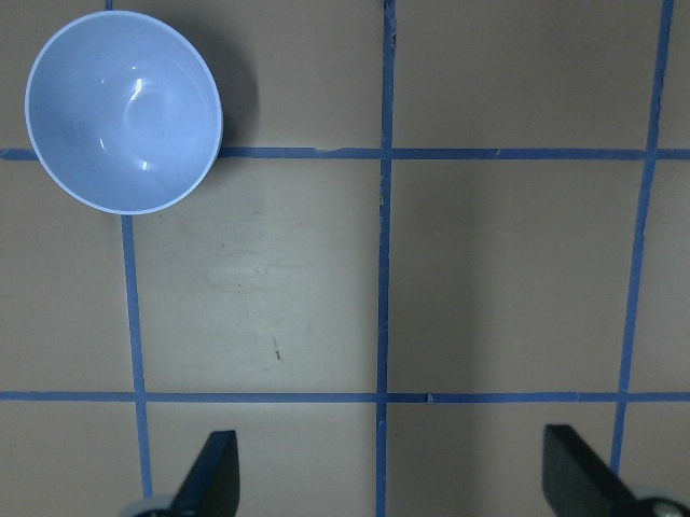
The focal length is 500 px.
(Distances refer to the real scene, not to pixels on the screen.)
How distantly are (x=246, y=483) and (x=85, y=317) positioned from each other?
0.762 ft

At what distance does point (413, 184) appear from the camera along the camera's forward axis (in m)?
0.460

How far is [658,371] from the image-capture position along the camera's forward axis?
0.491 m

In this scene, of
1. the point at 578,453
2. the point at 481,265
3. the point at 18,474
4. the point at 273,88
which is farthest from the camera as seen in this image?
the point at 18,474

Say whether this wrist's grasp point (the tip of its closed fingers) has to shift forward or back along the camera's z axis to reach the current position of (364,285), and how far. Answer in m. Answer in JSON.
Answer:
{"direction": "forward", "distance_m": 0.317}

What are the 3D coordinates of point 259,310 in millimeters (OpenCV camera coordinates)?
(-85, 48, 482)

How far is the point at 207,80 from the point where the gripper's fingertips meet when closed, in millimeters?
315

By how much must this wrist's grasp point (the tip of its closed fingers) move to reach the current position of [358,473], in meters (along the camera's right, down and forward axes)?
(-0.002, 0.162, 0.355)

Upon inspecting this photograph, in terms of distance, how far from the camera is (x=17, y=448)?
50.8 centimetres

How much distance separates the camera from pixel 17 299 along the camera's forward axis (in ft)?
1.569

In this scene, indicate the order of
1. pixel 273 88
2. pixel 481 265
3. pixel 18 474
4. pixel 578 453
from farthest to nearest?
pixel 18 474
pixel 481 265
pixel 273 88
pixel 578 453

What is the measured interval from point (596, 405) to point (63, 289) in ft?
1.754

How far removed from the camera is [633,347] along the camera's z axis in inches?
19.16

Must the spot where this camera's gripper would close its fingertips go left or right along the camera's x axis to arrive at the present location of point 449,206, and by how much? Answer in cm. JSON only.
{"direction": "right", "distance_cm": 8.1}

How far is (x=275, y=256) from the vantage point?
1.549ft

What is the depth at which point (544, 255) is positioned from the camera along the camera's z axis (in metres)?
0.472

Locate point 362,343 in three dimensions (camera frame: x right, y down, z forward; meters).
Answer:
(0.015, 0.081, 0.489)

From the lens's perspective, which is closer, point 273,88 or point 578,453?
point 578,453

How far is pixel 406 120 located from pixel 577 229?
190 mm

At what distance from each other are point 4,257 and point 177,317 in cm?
17.0

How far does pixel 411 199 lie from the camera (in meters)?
0.462

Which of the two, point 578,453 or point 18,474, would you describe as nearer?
point 578,453

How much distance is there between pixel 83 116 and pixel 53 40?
0.068 m

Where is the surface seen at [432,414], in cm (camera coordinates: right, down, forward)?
(8.5, 15.5, 50.2)

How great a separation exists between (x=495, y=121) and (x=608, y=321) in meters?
0.223

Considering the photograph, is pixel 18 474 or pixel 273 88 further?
pixel 18 474

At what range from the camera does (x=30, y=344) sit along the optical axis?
1.597 feet
